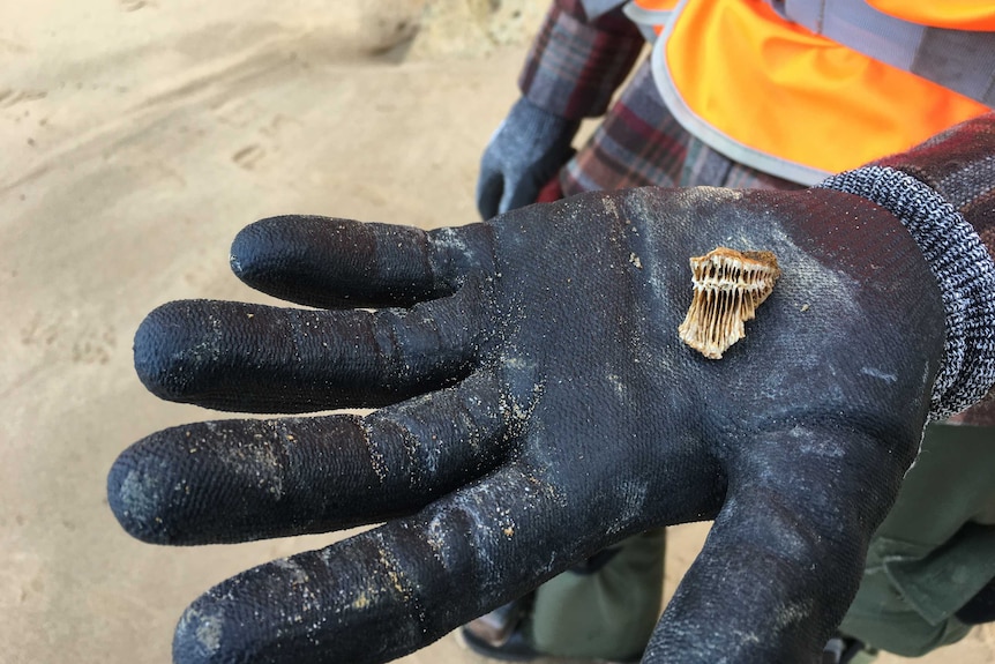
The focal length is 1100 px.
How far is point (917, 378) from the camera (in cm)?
22.8
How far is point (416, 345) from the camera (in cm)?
25.1
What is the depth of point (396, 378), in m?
0.251
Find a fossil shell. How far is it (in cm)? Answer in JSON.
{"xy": [726, 297], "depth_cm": 23.6}
